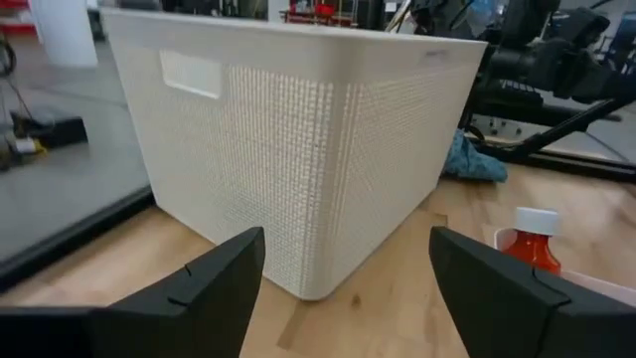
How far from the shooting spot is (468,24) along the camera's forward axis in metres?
0.598

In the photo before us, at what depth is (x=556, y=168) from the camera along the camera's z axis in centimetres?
62.9

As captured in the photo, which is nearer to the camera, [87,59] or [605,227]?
[605,227]

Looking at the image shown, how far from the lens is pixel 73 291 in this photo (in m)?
0.281

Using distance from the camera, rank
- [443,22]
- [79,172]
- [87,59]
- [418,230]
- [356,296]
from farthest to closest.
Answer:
1. [87,59]
2. [79,172]
3. [443,22]
4. [418,230]
5. [356,296]

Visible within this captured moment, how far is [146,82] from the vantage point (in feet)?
0.959

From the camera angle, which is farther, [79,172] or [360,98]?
[79,172]

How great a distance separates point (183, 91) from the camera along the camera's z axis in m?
0.264

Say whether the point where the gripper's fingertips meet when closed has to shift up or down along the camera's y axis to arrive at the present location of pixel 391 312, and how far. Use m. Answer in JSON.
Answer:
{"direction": "down", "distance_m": 0.096}

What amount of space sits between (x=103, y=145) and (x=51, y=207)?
963mm

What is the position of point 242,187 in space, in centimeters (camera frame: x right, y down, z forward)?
(-6.5, 0.4, 26.8)

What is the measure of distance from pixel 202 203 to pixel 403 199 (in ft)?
0.726

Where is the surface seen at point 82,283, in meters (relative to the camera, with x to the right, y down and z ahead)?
(-0.216, 0.092, 0.290)

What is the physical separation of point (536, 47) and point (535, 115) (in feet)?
1.798

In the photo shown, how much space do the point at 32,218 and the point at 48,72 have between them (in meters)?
4.064

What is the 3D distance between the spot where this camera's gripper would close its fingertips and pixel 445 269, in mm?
31

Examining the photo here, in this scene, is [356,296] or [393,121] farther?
[356,296]

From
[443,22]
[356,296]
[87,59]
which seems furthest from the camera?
[87,59]

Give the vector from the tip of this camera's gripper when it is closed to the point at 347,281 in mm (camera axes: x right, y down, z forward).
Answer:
(16, 78, 205)

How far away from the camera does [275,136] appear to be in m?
0.221

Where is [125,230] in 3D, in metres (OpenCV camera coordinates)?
(-0.220, 0.054, 0.360)

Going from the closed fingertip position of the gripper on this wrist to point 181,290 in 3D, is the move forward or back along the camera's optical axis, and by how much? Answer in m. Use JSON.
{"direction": "back", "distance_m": 0.047}

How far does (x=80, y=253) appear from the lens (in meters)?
0.324

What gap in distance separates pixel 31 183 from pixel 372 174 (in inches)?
101.26

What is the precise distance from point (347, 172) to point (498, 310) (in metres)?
0.160

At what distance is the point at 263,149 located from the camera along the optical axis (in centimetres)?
23.4

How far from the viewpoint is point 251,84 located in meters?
0.214
